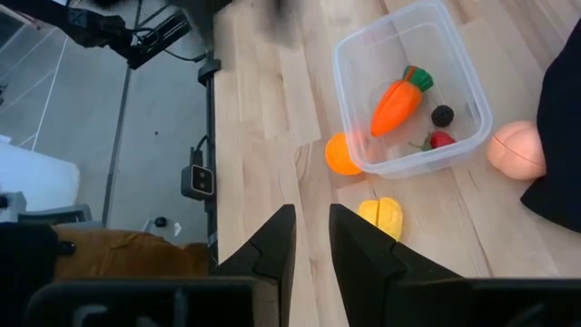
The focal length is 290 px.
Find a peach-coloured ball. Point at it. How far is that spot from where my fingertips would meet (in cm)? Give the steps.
Where the fingertips would meet: at (317, 216), depth ≈ 10.9 cm
Peach-coloured ball: at (516, 150), depth ≈ 25.4 cm
Forward = object depth − fingertip depth = 25.4 − 10.9 = 14.5 cm
Right of the fingertips ≈ 18.9 cm
Down from the fingertips ≈ -3.2 cm
Total distance = √(forward² + right² + down²) = √(14.5² + 18.9² + (-3.2)²) = 24.0 cm
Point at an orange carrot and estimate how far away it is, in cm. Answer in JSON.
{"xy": [397, 104], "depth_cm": 33.4}
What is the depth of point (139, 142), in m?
2.29
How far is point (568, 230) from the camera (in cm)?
25.2
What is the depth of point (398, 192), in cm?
33.8
